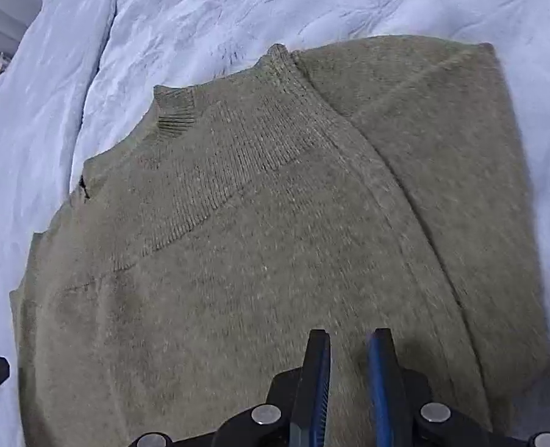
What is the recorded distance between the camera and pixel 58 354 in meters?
0.268

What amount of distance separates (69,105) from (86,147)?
126mm

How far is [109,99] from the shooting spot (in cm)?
33.1

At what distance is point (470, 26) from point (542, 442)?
7.29 inches

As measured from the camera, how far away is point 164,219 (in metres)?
0.226

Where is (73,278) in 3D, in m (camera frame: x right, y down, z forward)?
(-0.165, 0.040, 0.271)

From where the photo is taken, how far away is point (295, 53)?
20.6 cm

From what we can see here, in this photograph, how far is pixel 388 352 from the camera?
0.103m

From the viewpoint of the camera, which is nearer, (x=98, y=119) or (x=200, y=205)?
(x=200, y=205)

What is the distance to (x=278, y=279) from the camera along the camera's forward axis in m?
0.174

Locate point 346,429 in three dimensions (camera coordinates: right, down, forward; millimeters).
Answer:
(27, 85, 137)

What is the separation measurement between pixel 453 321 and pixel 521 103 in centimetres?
10.1

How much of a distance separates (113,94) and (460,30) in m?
0.305

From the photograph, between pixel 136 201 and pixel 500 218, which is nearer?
pixel 500 218

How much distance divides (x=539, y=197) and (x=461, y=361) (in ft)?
0.242

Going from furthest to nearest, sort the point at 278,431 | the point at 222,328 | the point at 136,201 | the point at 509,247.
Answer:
the point at 136,201, the point at 222,328, the point at 509,247, the point at 278,431

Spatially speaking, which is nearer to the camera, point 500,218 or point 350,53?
point 500,218

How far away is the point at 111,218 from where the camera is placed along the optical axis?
0.853ft

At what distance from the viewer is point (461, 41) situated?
0.509 feet

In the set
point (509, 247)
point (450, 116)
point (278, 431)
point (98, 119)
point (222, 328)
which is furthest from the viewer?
point (98, 119)

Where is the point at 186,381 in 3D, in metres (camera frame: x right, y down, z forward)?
(-0.051, 0.084, 0.189)

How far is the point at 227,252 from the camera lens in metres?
0.193

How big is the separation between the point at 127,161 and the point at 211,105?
8.7 centimetres
